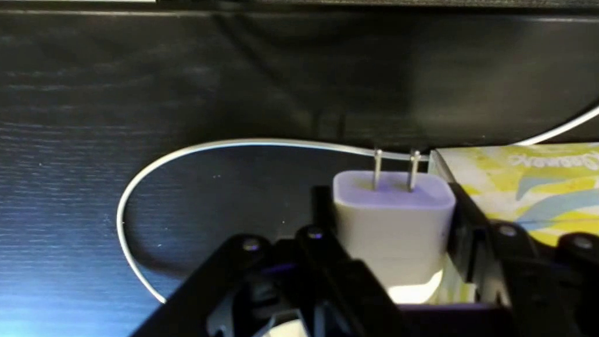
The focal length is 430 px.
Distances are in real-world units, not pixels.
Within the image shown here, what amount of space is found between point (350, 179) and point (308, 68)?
62 millimetres

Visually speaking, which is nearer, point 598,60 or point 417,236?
point 417,236

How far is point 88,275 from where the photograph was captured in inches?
11.17

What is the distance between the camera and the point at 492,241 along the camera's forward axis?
0.405 feet

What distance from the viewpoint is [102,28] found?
19.1cm

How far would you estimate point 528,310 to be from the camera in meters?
0.09

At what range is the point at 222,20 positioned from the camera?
0.612 ft

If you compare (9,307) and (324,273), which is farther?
(9,307)

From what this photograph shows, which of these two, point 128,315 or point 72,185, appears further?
point 128,315

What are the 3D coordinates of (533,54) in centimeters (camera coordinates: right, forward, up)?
(10.5, 18.9, 5.1)

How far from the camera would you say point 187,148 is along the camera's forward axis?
22.4 centimetres

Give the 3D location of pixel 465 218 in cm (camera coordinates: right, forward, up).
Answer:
(5.7, 14.4, -1.7)

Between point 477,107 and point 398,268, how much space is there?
97mm

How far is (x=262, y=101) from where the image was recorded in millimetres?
207

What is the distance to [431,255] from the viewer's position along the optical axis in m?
0.15

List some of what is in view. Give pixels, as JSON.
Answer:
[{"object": "thin white cable", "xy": [216, 146]}]

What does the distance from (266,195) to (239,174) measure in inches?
0.79

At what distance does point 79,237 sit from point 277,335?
0.14 meters
